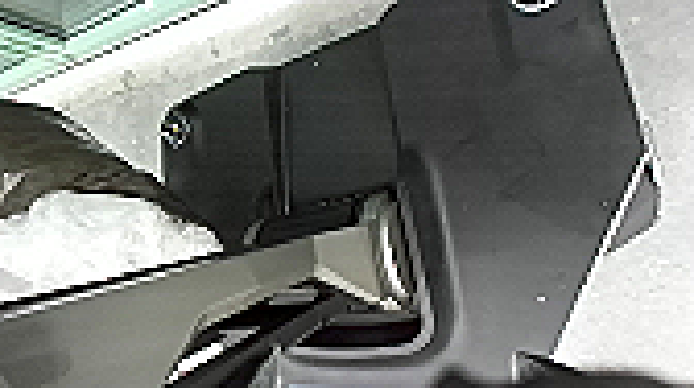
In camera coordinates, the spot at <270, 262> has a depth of 24.1 cm.
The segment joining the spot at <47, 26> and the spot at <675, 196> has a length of 154.5 cm.
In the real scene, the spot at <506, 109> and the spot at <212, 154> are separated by 42.3 cm, point to point.
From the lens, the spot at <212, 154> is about 58.3 cm away.
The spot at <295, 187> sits 54.4 cm from the camera.
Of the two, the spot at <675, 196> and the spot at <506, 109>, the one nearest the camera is the spot at <506, 109>.
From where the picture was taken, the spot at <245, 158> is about 56.4 cm away.
